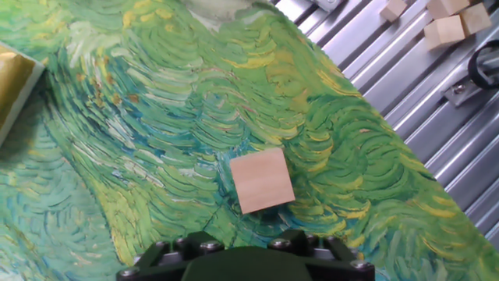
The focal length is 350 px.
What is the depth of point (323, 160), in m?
0.445
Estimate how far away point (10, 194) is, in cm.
43.0
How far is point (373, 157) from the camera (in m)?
0.447
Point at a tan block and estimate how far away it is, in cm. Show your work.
Pixel: (444, 31)
Endpoints: (441, 18), (447, 45)
Apparent size = √((447 - 441)² + (45 - 18)²) = 28 px
Real size ≈ 3.3 cm
Depth = focal length · real size / apparent size = 350 · 3.3 / 28 = 41.2 cm
